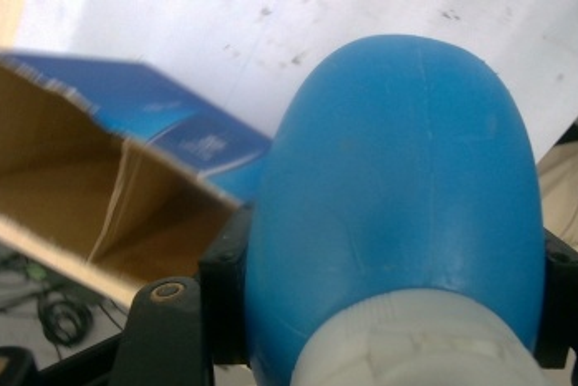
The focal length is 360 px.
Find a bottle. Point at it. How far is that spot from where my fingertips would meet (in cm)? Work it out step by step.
Where the fingertips would meet: at (370, 219), depth ~ 11.2 cm
Bottle: at (401, 191), depth ~ 6.7 cm
Ahead = object depth - fingertip depth = 6.7 - 11.2 = -4.5 cm
Right of the fingertips ~ 0.2 cm
Down from the fingertips ~ -0.8 cm
Distance = sqrt(ahead**2 + right**2 + down**2) = sqrt((-4.5)**2 + 0.2**2 + (-0.8)**2) = 4.6 cm
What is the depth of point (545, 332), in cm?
7.8
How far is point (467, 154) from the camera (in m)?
0.071
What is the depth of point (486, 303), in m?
0.065
